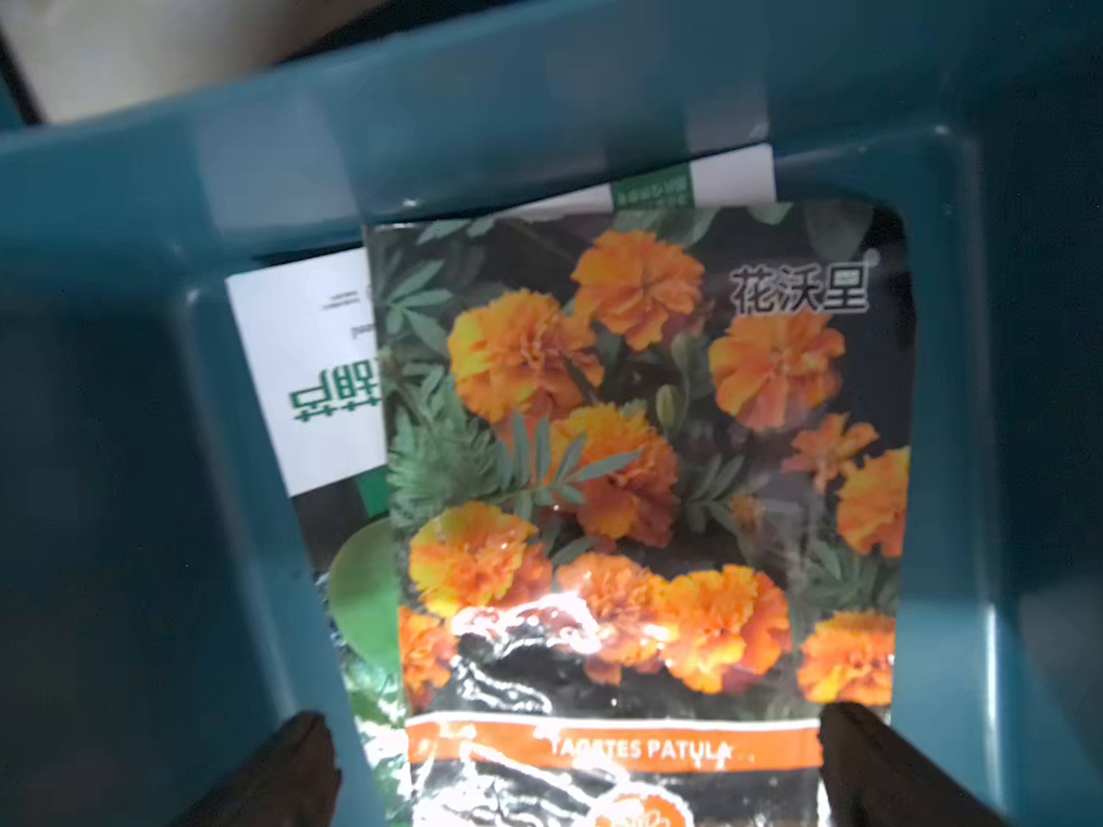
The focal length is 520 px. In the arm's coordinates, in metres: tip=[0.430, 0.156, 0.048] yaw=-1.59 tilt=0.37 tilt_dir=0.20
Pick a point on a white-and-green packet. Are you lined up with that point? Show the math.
White-and-green packet: at (318, 376)
Where the gripper would land: (582, 683)
Offset right in the image ≈ -0.060 m
Offset up in the image ≈ 0.064 m
Image right, in the arm's axes = (cos(yaw), sin(yaw)) = (cos(-1.59), sin(-1.59)) = (-0.019, -1.000)
Image up, in the arm's axes = (-sin(yaw), cos(yaw)) = (1.000, -0.019)
Move = offset right * image right + offset up * image up = -0.060 * (-0.019, -1.000) + 0.064 * (1.000, -0.019) = (0.065, 0.059) m
Target = tip + move = (0.430, 0.156) + (0.065, 0.059) = (0.495, 0.215) m
Distance to move = sqrt(0.065^2 + 0.059^2) = 0.088 m
Lined up (within 0.02 m)? 0.088 >= 0.02, so no
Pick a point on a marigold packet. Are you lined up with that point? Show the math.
Marigold packet: at (646, 495)
Where the gripper would land: (582, 683)
Offset right in the image ≈ 0.013 m
Offset up in the image ≈ 0.040 m
Image right, in the arm's axes = (cos(yaw), sin(yaw)) = (cos(-1.59), sin(-1.59)) = (-0.019, -1.000)
Image up, in the arm's axes = (-sin(yaw), cos(yaw)) = (1.000, -0.019)
Move = offset right * image right + offset up * image up = 0.013 * (-0.019, -1.000) + 0.040 * (1.000, -0.019) = (0.040, -0.014) m
Target = tip + move = (0.430, 0.156) + (0.040, -0.014) = (0.470, 0.142) m
Distance to move = sqrt(0.040^2 + (-0.014)^2) = 0.042 m
Lined up (within 0.02 m)? 0.042 >= 0.02, so no
